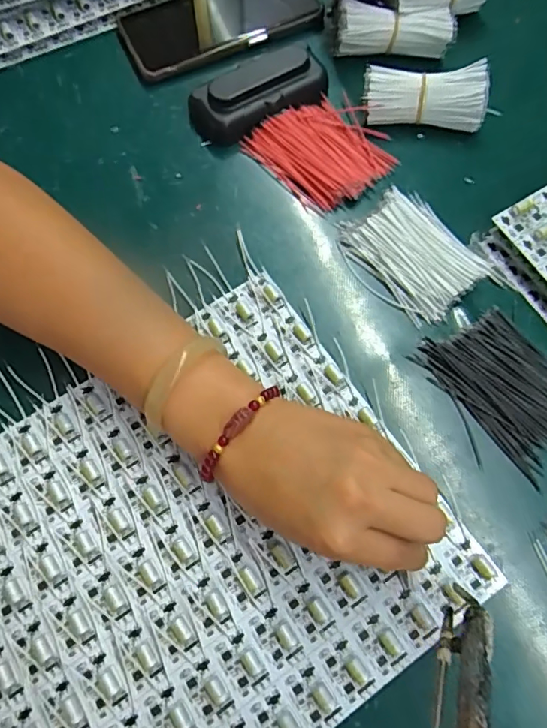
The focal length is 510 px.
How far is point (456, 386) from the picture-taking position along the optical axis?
0.324 meters

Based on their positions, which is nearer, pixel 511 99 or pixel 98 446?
pixel 98 446

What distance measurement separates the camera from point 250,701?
273mm

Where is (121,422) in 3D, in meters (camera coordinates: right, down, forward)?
(-0.097, 0.038, 0.324)

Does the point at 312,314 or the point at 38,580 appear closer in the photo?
the point at 38,580

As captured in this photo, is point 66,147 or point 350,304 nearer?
point 350,304

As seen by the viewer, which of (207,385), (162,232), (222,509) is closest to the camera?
(207,385)

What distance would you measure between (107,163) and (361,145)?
0.642ft

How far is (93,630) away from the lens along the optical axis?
11.18 inches

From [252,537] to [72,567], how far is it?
10.5 cm

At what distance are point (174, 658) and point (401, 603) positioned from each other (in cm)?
12.9

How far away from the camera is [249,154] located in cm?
39.5

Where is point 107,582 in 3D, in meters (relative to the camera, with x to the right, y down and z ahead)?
(-0.095, 0.126, 0.292)

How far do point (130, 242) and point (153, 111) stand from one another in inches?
4.94

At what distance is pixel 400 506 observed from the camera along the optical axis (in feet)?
0.791

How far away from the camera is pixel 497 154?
15.24 inches

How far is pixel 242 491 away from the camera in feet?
0.861

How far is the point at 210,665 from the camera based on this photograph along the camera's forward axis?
27.8cm

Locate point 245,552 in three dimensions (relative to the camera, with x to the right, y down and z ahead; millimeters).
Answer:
(-16, 110, 297)

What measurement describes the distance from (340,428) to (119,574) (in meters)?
0.155

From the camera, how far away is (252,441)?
0.264 m

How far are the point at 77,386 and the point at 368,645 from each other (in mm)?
234

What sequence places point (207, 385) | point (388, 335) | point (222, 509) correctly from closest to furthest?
point (207, 385) → point (222, 509) → point (388, 335)
